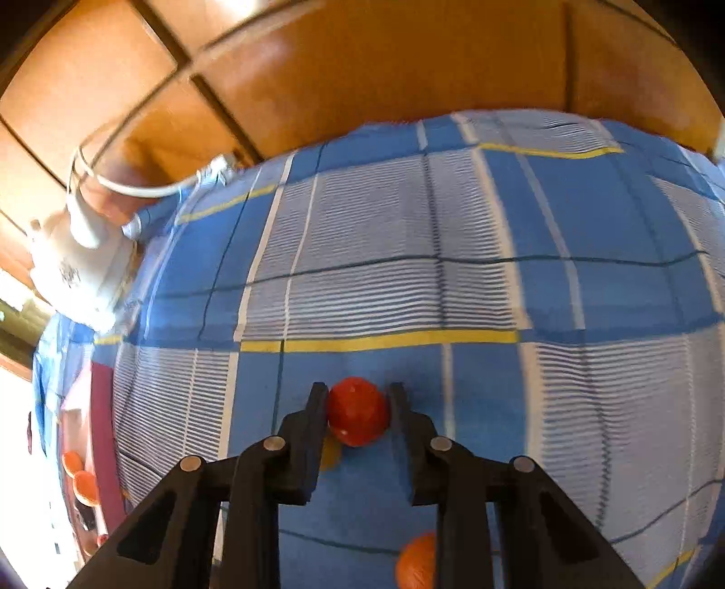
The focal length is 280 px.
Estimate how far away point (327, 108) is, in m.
0.231
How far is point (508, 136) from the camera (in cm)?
17.2
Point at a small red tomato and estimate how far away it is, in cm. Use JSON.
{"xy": [358, 414], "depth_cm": 10.2}
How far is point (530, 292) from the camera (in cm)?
12.5
